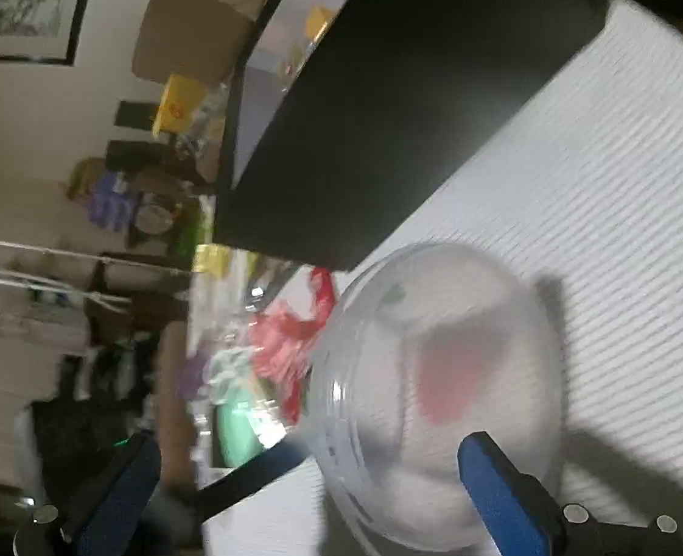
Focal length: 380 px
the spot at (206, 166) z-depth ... 48.0 inches
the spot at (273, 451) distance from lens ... 8.1 inches
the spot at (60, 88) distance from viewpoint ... 51.7 inches
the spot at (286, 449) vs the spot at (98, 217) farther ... the spot at (98, 217)
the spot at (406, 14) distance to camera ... 5.8 inches
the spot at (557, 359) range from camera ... 5.6 inches
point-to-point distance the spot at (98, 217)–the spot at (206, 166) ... 30.9 inches
